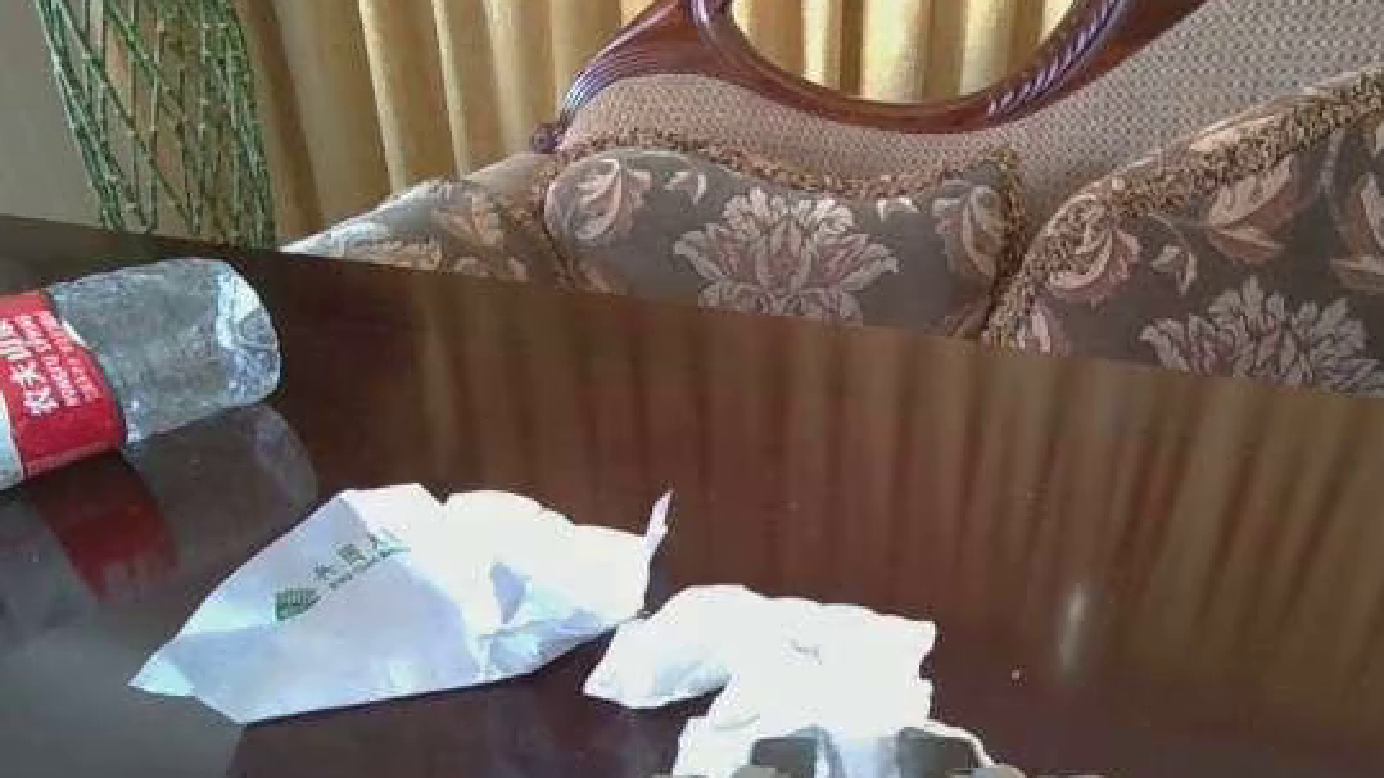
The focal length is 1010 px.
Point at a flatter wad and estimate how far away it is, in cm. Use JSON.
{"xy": [414, 594], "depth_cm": 25.1}
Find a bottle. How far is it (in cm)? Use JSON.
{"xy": [127, 363], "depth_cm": 35.3}
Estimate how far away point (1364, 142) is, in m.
1.169
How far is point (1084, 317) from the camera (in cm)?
129.9
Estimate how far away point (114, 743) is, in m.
0.251
